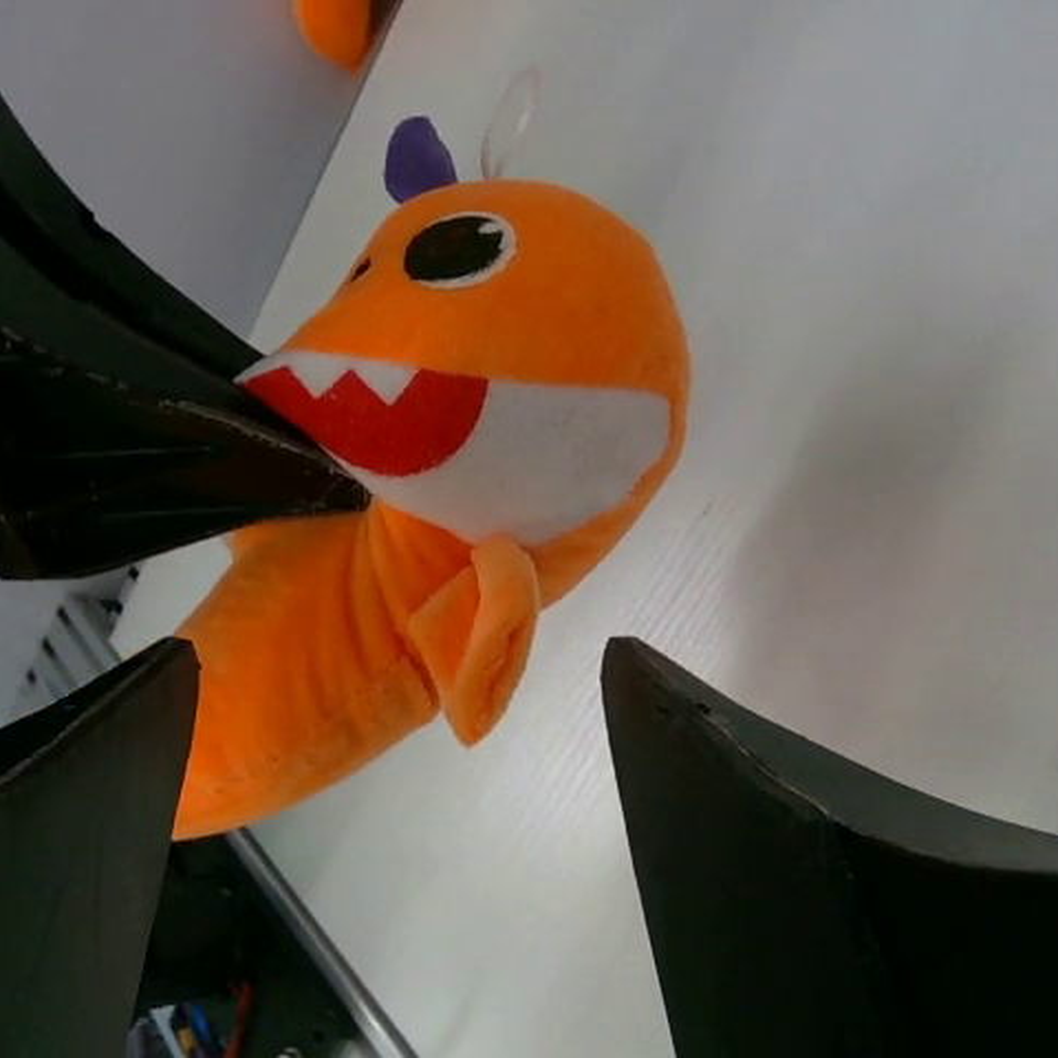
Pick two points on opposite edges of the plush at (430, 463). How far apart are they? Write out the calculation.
Physical span ≈ 15.8 cm
Endpoints: (198, 834), (594, 203)
Apparent span = sqrt((594 - 198)^2 + (834 - 203)^2) = 745 px
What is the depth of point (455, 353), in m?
0.166
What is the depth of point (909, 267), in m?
0.311
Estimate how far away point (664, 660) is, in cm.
13.0
